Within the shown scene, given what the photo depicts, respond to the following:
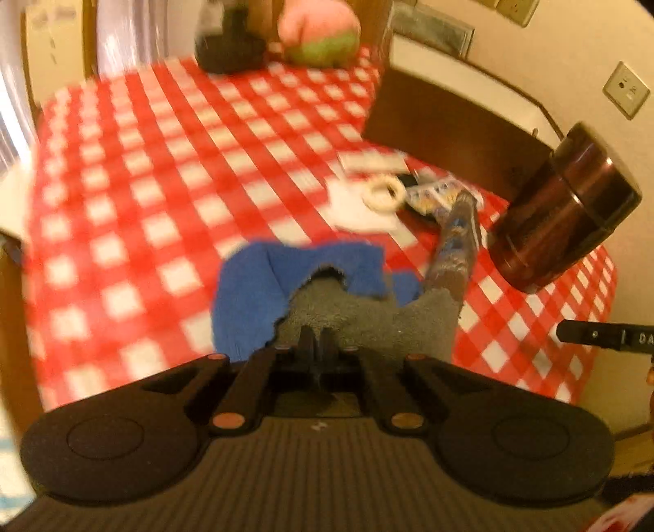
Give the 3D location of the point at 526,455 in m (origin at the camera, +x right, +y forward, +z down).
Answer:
(0.041, 0.041, 0.039)

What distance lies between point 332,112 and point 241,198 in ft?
0.719

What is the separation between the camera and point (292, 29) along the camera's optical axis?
1.278 ft

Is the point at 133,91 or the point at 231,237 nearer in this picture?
the point at 231,237

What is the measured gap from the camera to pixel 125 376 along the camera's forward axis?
0.180 m

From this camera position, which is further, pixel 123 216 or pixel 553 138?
pixel 553 138

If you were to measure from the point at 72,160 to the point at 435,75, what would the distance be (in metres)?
0.608

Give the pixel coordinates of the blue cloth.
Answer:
[249, 295]

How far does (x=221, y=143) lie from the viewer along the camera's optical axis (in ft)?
1.088

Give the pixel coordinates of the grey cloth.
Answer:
[368, 317]

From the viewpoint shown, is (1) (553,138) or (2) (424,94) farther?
(1) (553,138)

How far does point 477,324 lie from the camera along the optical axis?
0.901ft

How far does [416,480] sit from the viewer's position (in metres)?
0.042

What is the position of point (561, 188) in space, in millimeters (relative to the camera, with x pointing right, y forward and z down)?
(235, 220, -70)

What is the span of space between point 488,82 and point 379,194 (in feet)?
1.289

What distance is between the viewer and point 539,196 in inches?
9.83

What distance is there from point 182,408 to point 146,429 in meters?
0.011

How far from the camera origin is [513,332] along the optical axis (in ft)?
0.910

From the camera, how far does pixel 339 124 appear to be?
15.67 inches

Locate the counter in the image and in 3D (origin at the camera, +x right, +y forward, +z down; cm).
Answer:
(143, 184), at (-18.2, 27.4, -7.9)
